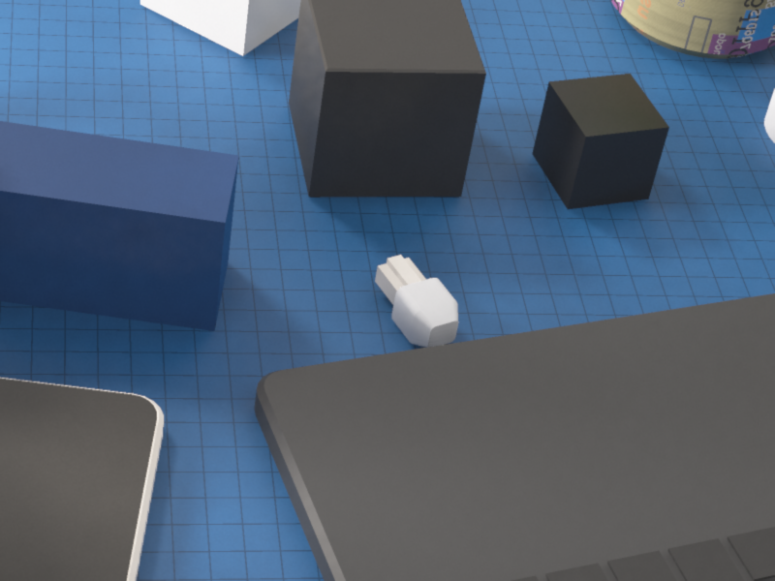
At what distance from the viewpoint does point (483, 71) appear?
0.616 m

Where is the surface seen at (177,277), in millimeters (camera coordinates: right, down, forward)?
(-64, -4, 571)

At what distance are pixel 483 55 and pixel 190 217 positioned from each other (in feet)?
0.661

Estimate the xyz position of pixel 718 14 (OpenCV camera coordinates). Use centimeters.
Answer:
(12.7, -10.6, 71.8)

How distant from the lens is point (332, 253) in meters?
0.620

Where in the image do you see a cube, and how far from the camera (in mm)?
(385, 97), 616 mm

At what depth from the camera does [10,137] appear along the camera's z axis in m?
0.572

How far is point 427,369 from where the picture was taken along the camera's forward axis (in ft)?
1.861

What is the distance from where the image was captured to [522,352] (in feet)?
1.897

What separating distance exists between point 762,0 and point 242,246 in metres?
0.237

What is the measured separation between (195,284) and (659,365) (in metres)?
0.146

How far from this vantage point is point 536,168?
0.670 m

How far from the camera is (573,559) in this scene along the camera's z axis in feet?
1.700

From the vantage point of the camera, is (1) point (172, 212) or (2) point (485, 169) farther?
(2) point (485, 169)

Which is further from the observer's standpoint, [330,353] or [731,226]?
[731,226]

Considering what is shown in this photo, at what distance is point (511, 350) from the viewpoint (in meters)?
0.579

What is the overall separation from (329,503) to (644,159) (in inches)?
7.74

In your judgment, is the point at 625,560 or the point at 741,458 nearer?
the point at 625,560
